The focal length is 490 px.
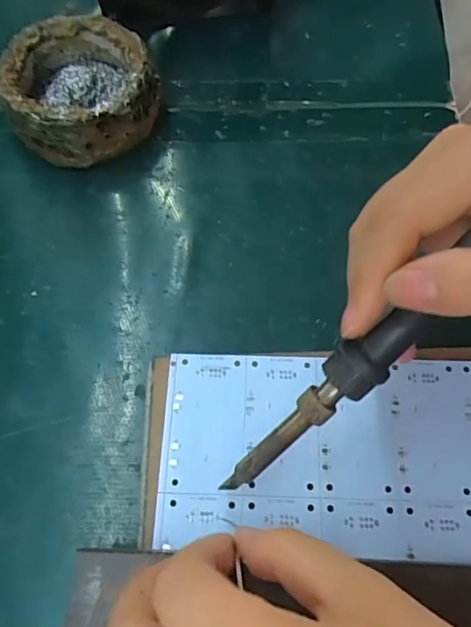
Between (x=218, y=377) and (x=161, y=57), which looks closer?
(x=218, y=377)

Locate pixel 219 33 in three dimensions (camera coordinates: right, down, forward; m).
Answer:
(-0.011, -0.196, 0.340)

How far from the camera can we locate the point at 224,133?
30.6 centimetres

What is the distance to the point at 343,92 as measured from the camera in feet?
1.04

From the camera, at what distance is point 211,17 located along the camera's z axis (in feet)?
1.12

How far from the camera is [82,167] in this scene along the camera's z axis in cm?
29.4

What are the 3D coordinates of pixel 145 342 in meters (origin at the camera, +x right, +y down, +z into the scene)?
(-0.047, 0.015, 0.256)

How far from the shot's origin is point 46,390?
9.66 inches

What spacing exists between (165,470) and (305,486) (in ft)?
0.20

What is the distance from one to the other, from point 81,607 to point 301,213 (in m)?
0.21

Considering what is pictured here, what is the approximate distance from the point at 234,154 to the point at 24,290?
0.14 metres

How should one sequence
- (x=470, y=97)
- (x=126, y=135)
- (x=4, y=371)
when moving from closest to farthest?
(x=4, y=371)
(x=126, y=135)
(x=470, y=97)

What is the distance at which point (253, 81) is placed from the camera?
0.32 metres

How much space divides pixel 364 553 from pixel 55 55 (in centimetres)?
32.8

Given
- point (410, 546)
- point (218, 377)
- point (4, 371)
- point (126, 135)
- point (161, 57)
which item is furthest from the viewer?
point (161, 57)

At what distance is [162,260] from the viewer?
0.27 m

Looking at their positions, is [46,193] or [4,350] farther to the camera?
[46,193]

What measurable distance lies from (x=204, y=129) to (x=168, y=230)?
3.01 inches

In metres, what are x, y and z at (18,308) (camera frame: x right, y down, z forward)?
(-0.115, -0.003, 0.265)

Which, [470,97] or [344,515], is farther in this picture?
[470,97]

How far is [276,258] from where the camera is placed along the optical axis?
0.900ft

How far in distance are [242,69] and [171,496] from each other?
27.1 cm

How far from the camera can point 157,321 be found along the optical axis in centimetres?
26.1
